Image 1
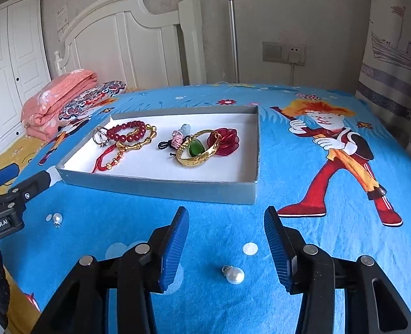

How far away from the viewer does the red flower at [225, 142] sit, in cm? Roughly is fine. 25 centimeters.
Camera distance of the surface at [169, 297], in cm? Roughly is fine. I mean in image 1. 13 centimeters.
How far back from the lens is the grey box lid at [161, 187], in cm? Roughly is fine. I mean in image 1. 20 centimeters.
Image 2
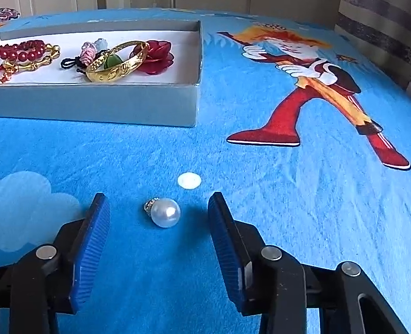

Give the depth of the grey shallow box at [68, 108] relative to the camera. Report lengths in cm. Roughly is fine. 17 centimeters.
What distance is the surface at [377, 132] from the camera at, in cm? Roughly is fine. 21 centimeters.
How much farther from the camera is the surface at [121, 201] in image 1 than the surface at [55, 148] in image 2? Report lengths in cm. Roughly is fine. 6 centimeters.
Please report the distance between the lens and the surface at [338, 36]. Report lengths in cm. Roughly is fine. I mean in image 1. 49 centimeters.
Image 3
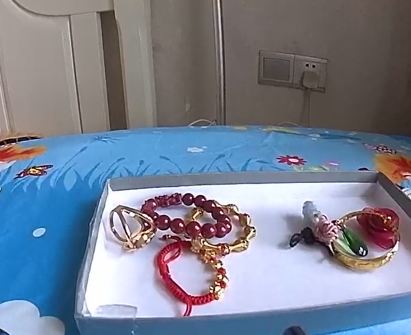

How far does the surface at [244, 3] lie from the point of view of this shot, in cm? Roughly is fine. 80 centimeters.
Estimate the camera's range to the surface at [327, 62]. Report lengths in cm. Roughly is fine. 83 centimeters.
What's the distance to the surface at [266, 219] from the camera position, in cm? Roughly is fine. 31 centimeters.
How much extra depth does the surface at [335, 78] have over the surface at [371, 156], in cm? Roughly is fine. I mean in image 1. 39 centimeters.
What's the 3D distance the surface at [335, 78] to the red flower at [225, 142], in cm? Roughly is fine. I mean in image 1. 69 centimeters.
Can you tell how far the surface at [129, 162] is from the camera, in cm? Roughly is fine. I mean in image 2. 16 centimeters.
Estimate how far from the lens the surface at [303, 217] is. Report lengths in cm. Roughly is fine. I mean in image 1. 17 centimeters.
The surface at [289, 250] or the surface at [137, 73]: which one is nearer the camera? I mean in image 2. The surface at [289, 250].
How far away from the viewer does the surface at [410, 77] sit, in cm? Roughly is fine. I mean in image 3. 82 centimeters.
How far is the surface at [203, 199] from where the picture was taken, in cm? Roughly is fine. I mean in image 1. 20 centimeters.
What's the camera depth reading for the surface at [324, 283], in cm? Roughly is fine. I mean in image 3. 24 centimeters.
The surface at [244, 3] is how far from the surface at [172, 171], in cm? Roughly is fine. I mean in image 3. 59 centimeters.
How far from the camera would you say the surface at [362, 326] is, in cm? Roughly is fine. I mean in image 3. 20 centimeters.
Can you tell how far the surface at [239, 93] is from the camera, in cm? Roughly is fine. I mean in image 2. 23 centimeters.
